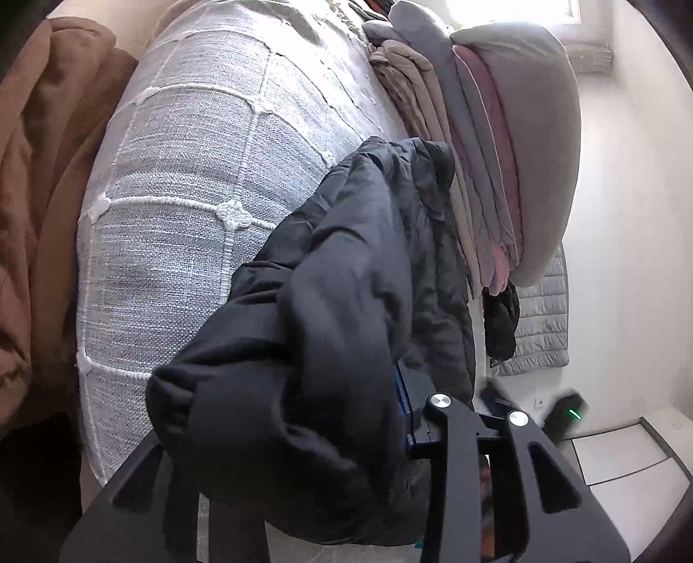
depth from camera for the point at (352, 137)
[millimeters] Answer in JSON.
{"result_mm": 252}
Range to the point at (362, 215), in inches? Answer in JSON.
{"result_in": 4.5}
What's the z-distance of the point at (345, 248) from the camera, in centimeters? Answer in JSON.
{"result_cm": 10.0}
